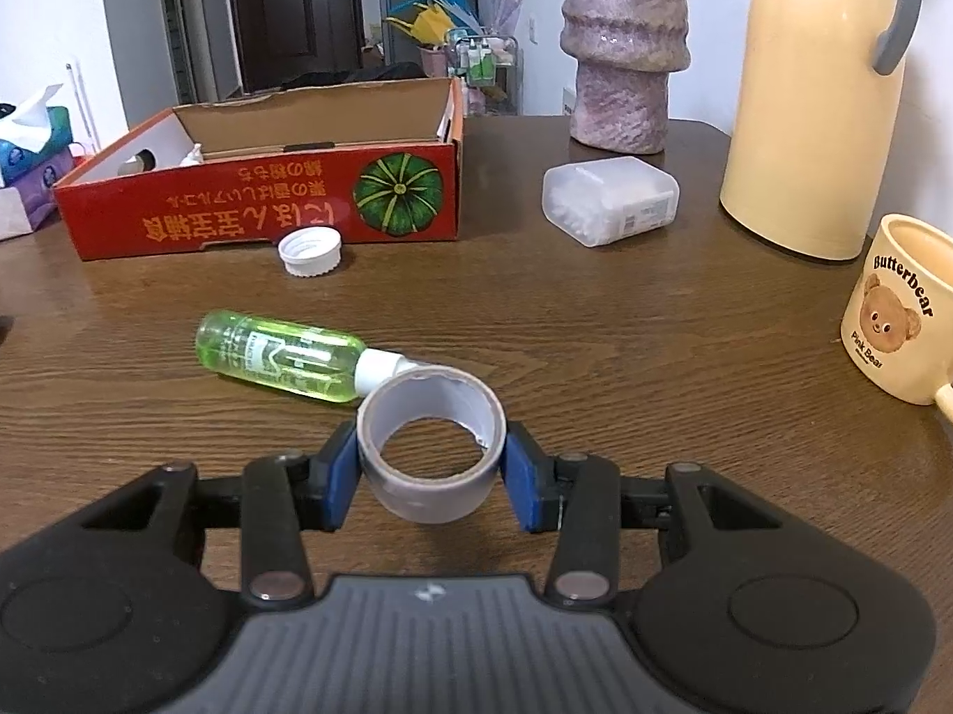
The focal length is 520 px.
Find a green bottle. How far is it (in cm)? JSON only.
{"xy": [279, 356], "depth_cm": 22.8}
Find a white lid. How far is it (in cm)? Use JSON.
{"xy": [310, 253], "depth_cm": 33.2}
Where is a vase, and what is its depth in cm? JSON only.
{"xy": [624, 37], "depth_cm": 42.4}
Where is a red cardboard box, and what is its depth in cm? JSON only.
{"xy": [261, 207], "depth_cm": 34.9}
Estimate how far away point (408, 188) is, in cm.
33.8
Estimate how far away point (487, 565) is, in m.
0.17
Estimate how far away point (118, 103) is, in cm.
231.8
